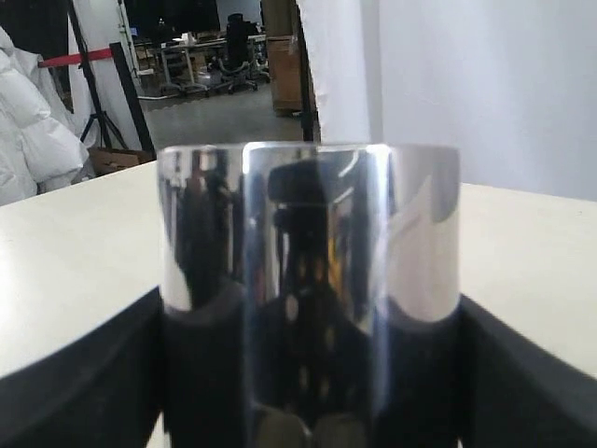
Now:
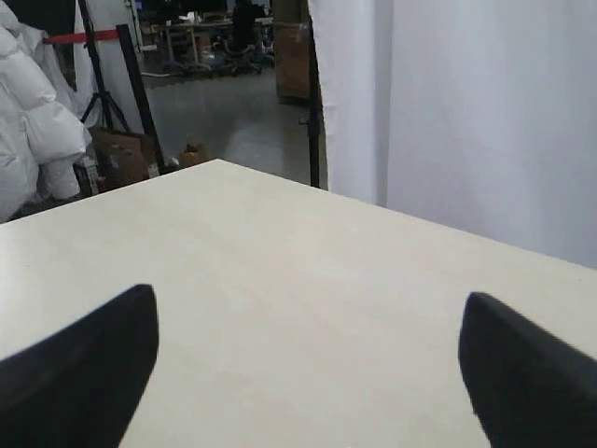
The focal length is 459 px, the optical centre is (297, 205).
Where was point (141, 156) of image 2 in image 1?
hidden
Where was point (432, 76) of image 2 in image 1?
[421, 53]
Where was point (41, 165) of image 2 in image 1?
[39, 183]
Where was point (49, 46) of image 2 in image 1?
[45, 69]
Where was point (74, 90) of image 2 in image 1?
[71, 112]
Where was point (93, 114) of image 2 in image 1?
[91, 135]
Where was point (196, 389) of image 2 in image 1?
hidden
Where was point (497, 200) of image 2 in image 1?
[496, 173]
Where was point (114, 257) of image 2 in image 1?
[98, 227]
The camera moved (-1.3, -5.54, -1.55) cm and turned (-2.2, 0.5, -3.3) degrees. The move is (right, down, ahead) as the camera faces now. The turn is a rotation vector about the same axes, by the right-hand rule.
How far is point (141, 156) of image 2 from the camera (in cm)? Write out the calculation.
Same point in image 1: hidden, so can't triangulate
Depth by eye ~ 239.0 cm
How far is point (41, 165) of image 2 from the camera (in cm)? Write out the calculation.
Same point in image 1: (39, 183)
Lens distortion: small
Without the rotation = (39, 183) rotated by (2.2, -0.5, 3.3) degrees = (35, 150)
Shift in y = 150 - 165 = -15 px
Pixels from centre = 150 - 205 = -55 px
Depth = (focal length * move down - pixels from centre * move ahead) / shift = (459 * (-5.54) - (-55) * (-1.55)) / (-15) = (-2542.86 - 85.25) / (-15) = -2628.11 / (-15) = 175.2 cm
